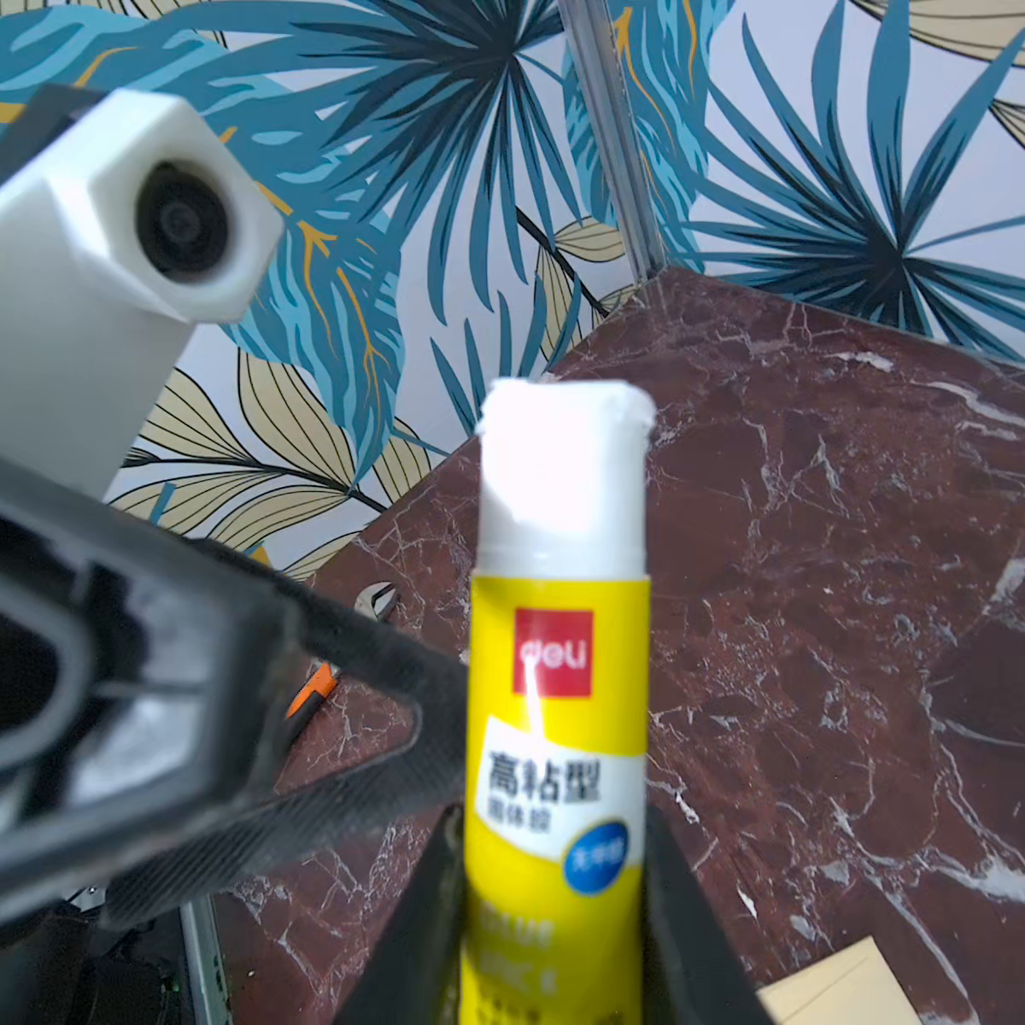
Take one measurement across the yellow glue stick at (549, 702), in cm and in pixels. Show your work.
Physical size ≈ 2.3 cm
Edges: (469, 701), (647, 705)
Size in pixels = sqrt((647 - 469)^2 + (705 - 701)^2) = 178 px
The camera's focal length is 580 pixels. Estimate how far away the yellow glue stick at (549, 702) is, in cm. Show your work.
Distance from the camera = focal length * physical size / size in pixels = 580 * 2.3 / 178 = 7.5 cm
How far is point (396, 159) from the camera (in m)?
0.54
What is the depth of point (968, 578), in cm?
37.0
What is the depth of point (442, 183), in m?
0.57
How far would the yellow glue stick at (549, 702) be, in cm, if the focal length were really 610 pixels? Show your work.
Distance from the camera = focal length * physical size / size in pixels = 610 * 2.3 / 178 = 7.9 cm
